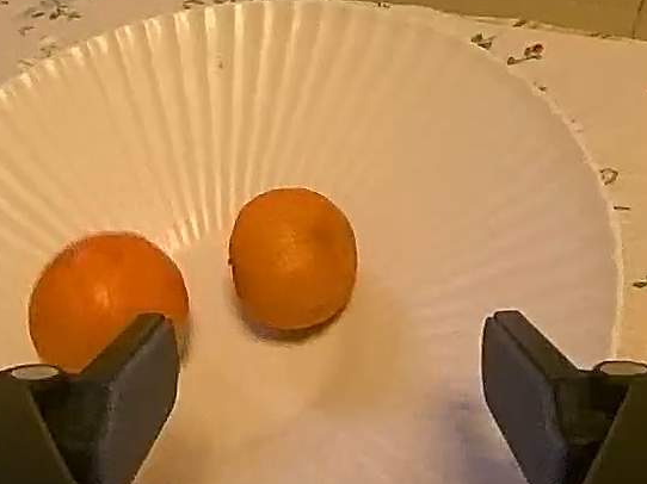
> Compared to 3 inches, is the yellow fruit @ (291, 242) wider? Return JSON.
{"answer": false}
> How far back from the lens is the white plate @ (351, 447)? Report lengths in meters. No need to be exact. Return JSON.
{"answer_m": 0.20}
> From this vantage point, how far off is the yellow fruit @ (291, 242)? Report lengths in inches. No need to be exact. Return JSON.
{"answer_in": 9}
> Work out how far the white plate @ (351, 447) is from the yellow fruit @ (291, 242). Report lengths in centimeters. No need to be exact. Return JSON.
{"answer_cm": 5}
